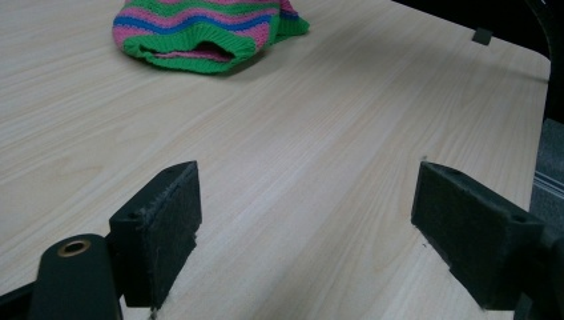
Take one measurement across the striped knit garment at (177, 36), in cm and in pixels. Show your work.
Actual span ≈ 17.5 cm
Edge pixels: (113, 36), (290, 36)
Span in the image = 290 - 113 = 177 px
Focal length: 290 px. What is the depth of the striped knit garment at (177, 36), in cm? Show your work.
Depth = focal length * actual span / span in the image = 290 * 17.5 / 177 = 28.7 cm
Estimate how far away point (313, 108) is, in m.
0.244
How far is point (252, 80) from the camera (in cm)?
26.1
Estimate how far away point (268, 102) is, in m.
0.243
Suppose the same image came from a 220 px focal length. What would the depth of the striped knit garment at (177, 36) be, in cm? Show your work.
Depth = focal length * actual span / span in the image = 220 * 17.5 / 177 = 21.8 cm
